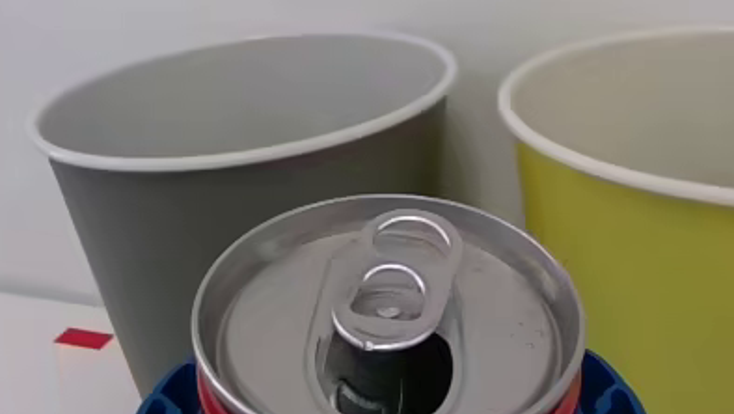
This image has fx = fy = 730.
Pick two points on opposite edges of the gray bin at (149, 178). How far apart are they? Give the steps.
Real span ≈ 17.3 cm
Edge pixels: (86, 250), (443, 99)
Span in the image = sqrt((443 - 86)^2 + (250 - 99)^2) = 388 px
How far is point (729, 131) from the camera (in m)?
0.365
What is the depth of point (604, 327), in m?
0.265
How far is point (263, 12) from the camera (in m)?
0.448
